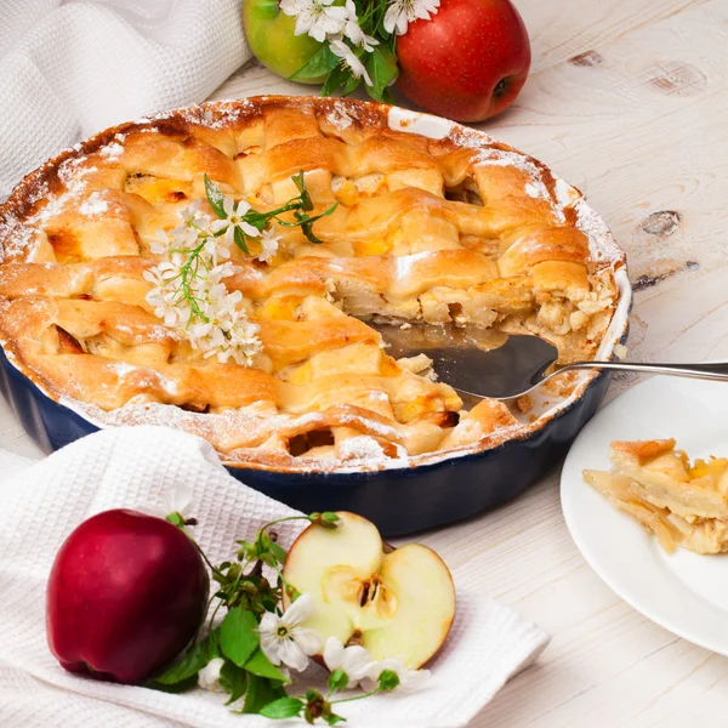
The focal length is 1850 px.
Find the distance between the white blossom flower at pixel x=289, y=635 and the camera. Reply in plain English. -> Its depth is about 79.5cm.
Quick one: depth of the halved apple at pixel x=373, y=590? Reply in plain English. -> That's 81.7cm.
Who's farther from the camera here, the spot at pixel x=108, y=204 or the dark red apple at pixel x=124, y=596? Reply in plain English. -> The spot at pixel x=108, y=204 is farther.
